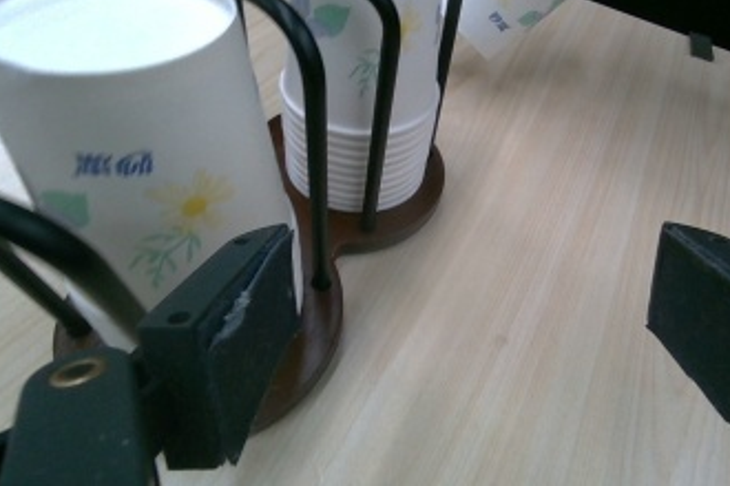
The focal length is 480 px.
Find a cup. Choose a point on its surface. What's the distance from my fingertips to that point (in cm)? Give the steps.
Where the fingertips would meet: pixel (468, 252), depth: about 11.4 cm
Cup: pixel (102, 49), depth: about 9.2 cm
Forward = object depth - fingertip depth = 9.2 - 11.4 = -2.2 cm
Right of the fingertips: about -7.2 cm
Down from the fingertips: about -4.1 cm
Straight-line distance = sqrt(forward^2 + right^2 + down^2) = sqrt((-2.2)^2 + (-7.2)^2 + (-4.1)^2) = 8.6 cm
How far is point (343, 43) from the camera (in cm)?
17.3
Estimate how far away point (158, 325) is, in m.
0.063
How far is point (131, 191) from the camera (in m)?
0.105
